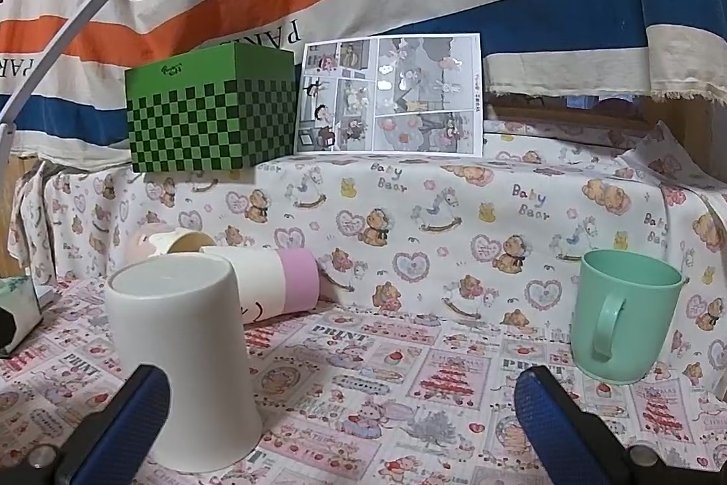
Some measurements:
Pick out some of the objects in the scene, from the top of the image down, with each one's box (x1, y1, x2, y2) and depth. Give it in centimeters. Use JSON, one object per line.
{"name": "green checkered box", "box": [125, 43, 297, 172], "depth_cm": 38.0}
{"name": "white and pink cup", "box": [201, 246, 319, 324], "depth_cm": 36.4}
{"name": "mint green mug", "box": [570, 250, 686, 384], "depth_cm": 23.2}
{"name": "white cup", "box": [105, 253, 263, 473], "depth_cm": 18.0}

